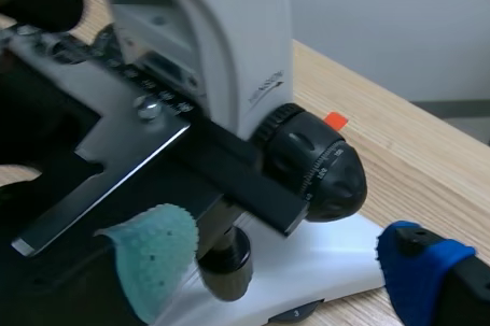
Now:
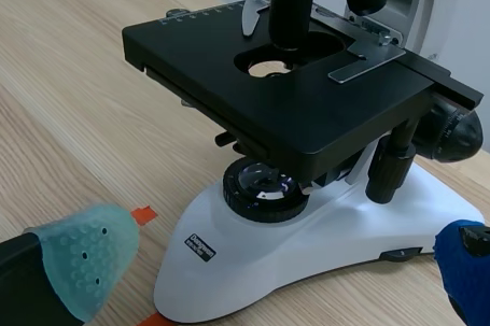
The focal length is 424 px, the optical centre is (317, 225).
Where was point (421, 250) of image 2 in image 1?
[323, 300]
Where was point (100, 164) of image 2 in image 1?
out of view
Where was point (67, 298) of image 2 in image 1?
on the gripper
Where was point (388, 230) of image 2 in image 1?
[266, 301]
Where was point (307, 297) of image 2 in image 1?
out of view
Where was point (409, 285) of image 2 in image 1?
out of view
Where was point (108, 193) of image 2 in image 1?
out of view
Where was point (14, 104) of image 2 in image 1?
out of view
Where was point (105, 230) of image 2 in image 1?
on the gripper
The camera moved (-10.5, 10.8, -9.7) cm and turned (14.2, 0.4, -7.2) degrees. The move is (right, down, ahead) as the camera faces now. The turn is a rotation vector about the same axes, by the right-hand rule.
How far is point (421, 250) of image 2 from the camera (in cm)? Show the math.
Match in image 1: (323, 300)
Lens distortion: small
Corrected for the turn = (323, 300) rotated by (-14.2, -0.4, 7.2) degrees = (303, 416)
Shift in y = 416 - 250 = 166 px
Pixels from centre = 416 - 225 = 191 px
Depth = (focal length * move down - pixels from centre * move ahead) / shift = (424 * 10.8 - 191 * (-9.7)) / 166 = (4579.2 - (-1852.7)) / 166 = 6431.9 / 166 = 38.7 cm
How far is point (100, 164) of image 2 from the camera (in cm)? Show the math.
Match in image 1: out of view, so can't triangulate
Depth: about 41.1 cm
